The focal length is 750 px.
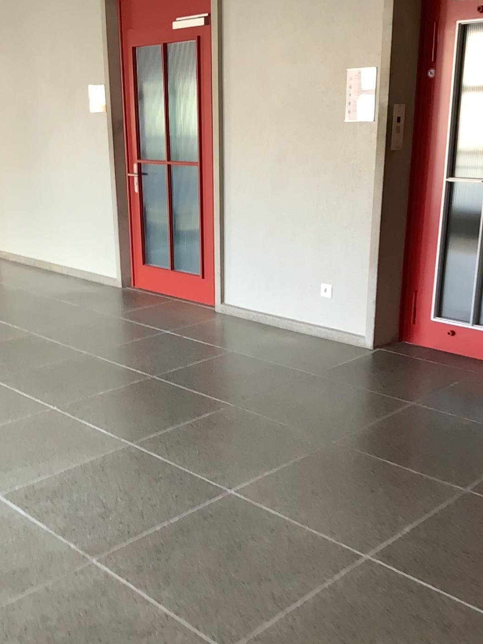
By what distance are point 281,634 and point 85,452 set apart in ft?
5.00

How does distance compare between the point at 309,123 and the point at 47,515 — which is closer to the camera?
the point at 47,515

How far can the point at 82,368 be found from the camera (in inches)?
178

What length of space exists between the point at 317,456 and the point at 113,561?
117cm

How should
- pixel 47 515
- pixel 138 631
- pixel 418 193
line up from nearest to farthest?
pixel 138 631, pixel 47 515, pixel 418 193

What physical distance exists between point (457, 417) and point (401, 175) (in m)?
1.63

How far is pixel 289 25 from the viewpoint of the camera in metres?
4.82

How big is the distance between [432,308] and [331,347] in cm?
69

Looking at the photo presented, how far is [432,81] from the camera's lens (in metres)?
4.52

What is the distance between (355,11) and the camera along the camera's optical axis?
459 centimetres

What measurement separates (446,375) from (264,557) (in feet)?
7.27

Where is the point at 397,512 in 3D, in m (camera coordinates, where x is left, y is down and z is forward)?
(-0.61, 0.74, 2.90)

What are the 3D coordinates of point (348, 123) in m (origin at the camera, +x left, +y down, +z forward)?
(-0.66, -1.23, 4.75)

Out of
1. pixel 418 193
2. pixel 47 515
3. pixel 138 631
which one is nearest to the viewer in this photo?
pixel 138 631

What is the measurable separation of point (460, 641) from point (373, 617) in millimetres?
261

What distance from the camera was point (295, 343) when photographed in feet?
16.3

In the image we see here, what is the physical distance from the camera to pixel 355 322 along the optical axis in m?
5.01

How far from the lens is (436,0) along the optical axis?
4.44 metres

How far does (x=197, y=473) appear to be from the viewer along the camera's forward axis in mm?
3208

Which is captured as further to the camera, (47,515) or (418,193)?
(418,193)

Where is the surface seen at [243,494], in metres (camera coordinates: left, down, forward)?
(-0.01, 0.71, 3.03)

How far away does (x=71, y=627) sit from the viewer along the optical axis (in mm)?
2209
